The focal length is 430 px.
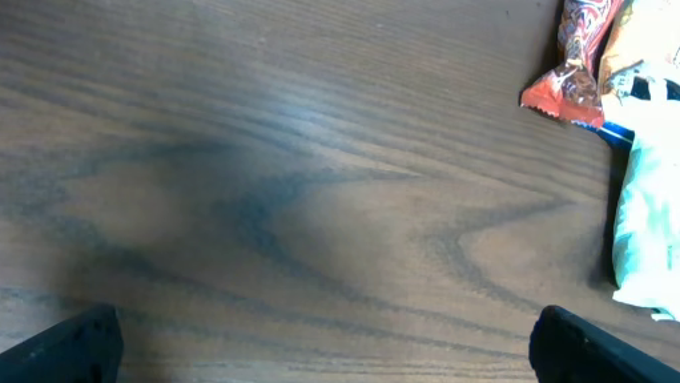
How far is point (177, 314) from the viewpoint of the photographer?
182 mm

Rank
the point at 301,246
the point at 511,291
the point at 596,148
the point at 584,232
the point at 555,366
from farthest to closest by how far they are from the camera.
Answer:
the point at 596,148
the point at 584,232
the point at 511,291
the point at 301,246
the point at 555,366

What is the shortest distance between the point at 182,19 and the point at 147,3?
0.019 meters

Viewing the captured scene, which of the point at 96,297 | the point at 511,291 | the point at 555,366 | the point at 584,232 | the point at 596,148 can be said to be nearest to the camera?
the point at 555,366

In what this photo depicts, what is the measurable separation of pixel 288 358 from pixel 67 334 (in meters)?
0.126

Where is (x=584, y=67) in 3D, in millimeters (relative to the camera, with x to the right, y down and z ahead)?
(167, -85, 297)

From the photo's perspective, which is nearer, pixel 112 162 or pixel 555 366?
pixel 555 366

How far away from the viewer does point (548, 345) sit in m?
0.092

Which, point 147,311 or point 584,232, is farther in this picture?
point 584,232

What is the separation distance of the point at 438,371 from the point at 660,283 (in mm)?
148

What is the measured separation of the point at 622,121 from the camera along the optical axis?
0.300 metres

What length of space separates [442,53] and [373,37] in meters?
0.050

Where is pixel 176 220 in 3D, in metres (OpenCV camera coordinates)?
(-0.074, 0.013, 0.192)

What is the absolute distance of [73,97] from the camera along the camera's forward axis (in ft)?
0.621

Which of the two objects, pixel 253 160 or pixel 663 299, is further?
pixel 663 299

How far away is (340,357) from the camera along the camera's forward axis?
20.2cm

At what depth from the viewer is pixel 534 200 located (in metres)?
0.275

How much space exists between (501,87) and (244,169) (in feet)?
0.615

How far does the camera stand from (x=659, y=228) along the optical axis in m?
0.267

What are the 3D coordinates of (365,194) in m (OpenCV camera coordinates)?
(0.013, 0.002, 0.232)

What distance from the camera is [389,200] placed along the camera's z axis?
0.236 m

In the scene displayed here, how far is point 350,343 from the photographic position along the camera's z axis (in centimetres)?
20.6

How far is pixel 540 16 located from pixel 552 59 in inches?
1.51
